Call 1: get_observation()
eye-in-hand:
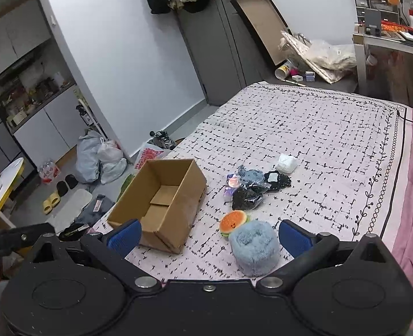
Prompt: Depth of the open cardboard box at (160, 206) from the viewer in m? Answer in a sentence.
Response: The camera is 0.538 metres from the open cardboard box at (160, 206).

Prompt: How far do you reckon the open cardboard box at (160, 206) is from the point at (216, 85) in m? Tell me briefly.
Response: Close to 1.493 metres.

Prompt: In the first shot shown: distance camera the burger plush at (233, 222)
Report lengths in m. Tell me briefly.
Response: Close to 0.392 metres.

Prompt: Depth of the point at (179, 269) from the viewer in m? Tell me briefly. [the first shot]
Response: 0.380 metres.

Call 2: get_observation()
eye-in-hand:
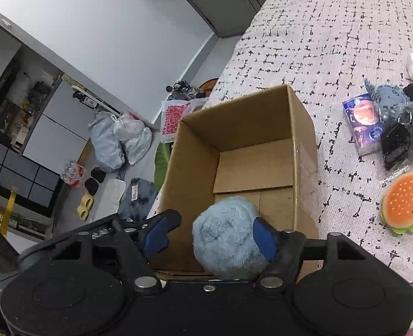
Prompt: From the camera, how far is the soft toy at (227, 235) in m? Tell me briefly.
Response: Somewhere near 0.195 metres.

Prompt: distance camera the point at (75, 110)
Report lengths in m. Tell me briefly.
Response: Looks like 1.932 metres.

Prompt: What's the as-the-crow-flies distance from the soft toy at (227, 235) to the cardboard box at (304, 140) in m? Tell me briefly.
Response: Estimated: 0.113 metres.

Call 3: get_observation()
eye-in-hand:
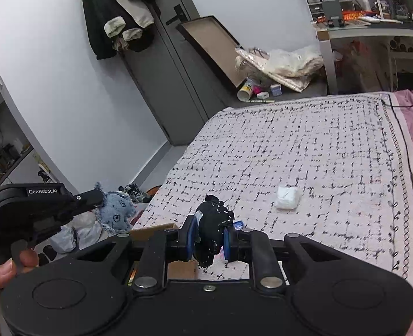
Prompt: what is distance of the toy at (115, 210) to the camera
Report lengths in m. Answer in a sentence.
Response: It's 0.249 metres away.

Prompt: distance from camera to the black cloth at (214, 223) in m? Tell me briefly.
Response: About 0.126 metres from the camera.

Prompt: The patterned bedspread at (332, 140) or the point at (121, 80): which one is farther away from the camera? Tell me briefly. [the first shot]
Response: The point at (121, 80), by depth.

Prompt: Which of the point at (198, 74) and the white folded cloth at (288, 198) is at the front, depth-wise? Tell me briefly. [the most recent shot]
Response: The white folded cloth at (288, 198), I think.

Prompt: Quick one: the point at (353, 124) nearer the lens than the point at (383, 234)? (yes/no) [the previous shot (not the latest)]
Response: no

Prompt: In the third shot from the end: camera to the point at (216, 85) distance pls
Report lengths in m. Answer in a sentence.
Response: It's about 1.771 metres away.

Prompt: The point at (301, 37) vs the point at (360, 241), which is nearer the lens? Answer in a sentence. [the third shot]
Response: The closer one is the point at (360, 241).

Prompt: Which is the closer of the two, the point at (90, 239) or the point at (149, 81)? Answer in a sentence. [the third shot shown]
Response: The point at (90, 239) is nearer.

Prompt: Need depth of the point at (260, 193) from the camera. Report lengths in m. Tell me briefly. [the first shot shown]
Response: Estimated at 0.430 metres.

